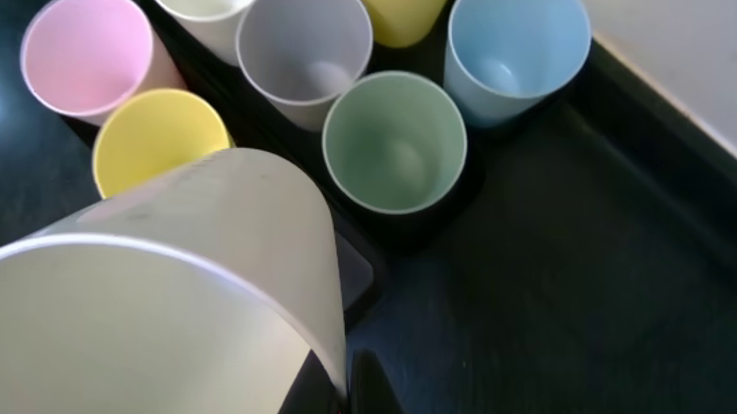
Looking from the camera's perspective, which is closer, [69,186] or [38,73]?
[38,73]

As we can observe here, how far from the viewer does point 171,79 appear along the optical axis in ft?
0.92

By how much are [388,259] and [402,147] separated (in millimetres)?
87

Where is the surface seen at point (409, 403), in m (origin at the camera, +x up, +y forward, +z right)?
(-0.148, 0.332, 0.030)

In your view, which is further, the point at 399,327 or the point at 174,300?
the point at 399,327

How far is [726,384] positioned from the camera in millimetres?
338

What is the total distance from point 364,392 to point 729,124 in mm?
372

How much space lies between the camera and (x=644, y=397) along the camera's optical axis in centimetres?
33.5

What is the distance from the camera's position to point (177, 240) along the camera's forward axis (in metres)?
0.07

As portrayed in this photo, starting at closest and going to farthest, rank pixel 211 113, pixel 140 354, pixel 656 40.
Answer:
pixel 140 354 < pixel 211 113 < pixel 656 40

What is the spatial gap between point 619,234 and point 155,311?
33.7 centimetres

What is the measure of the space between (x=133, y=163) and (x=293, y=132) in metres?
0.13

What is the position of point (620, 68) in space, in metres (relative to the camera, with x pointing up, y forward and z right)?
(0.101, 0.335, 0.184)

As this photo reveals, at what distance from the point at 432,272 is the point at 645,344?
0.17 meters

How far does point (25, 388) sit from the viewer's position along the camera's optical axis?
0.324ft

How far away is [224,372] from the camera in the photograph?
0.14 m

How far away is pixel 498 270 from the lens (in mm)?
344

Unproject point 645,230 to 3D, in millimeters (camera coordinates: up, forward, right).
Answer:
(-18, 349, 212)

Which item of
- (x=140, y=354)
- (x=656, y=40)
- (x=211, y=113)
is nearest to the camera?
(x=140, y=354)

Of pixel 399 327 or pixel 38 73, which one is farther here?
pixel 399 327

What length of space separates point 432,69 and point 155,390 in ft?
0.99

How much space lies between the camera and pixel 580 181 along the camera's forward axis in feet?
1.16

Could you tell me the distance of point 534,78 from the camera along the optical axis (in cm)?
32.5
